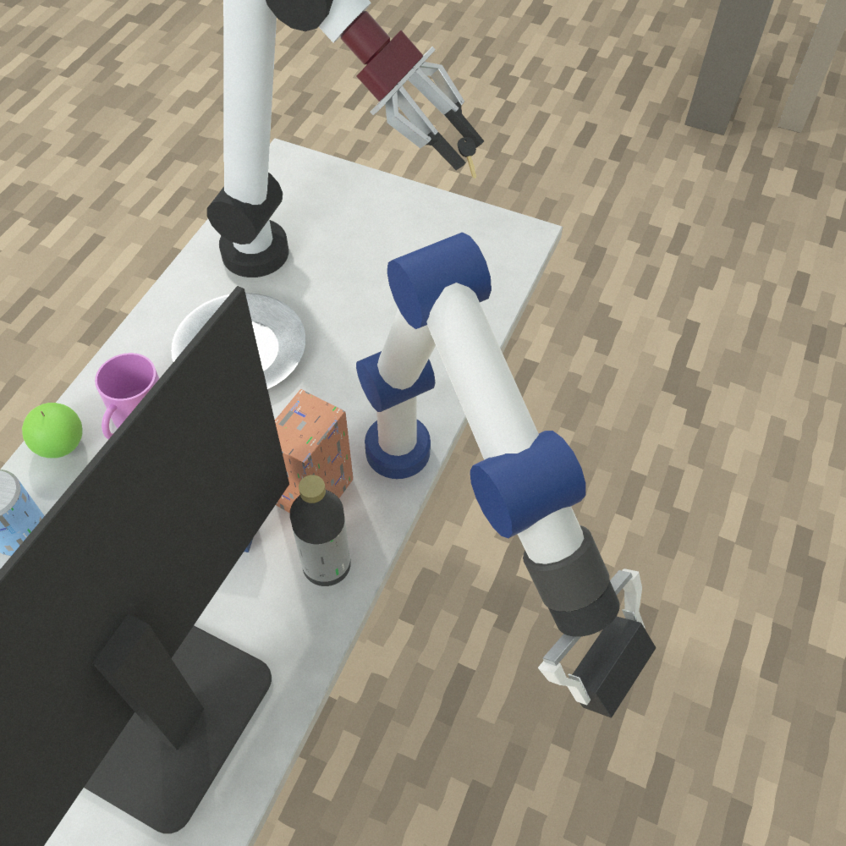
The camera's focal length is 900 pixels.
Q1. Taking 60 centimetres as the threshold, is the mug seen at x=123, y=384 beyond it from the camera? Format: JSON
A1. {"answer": true}

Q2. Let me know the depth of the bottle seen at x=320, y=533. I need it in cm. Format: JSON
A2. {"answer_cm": 107.3}

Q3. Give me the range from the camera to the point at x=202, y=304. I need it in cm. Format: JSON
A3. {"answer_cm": 144.3}

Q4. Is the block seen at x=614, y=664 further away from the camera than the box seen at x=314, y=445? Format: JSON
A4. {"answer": false}

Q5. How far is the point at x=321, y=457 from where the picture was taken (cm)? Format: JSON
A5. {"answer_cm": 114.0}

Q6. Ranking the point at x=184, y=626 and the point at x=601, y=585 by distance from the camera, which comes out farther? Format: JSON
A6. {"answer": "point at x=184, y=626"}

